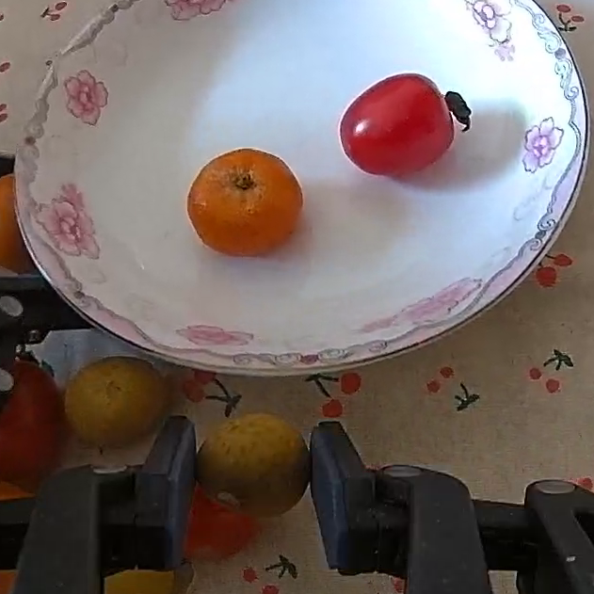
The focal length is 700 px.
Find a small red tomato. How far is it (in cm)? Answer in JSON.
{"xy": [401, 122], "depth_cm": 20.6}
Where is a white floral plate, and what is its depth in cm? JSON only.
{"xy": [254, 42], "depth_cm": 26.5}
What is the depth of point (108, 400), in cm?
19.1
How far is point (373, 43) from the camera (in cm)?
25.4
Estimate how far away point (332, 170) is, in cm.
23.2
